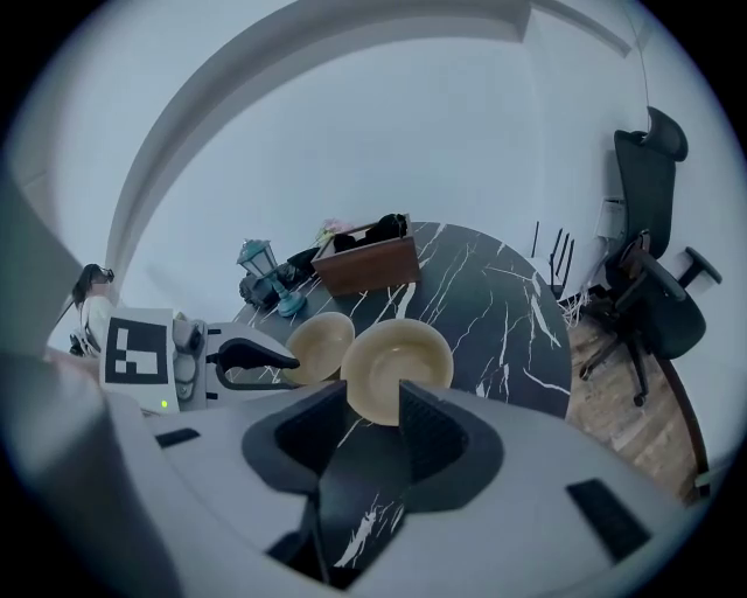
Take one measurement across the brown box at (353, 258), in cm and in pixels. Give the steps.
True size ≈ 19.3 cm
Edges: (313, 266), (415, 247)
Size in the image = sqrt((415 - 313)^2 + (266 - 247)^2) = 104 px
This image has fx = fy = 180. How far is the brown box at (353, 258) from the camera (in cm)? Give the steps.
Distance from the camera = focal length * true size / size in the image = 180 * 19.3 / 104 = 33.4 cm
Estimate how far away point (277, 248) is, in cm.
68.7
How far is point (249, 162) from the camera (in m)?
0.464
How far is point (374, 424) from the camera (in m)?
0.175
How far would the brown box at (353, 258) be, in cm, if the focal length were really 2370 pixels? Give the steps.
Distance from the camera = focal length * true size / size in the image = 2370 * 19.3 / 104 = 439.8 cm
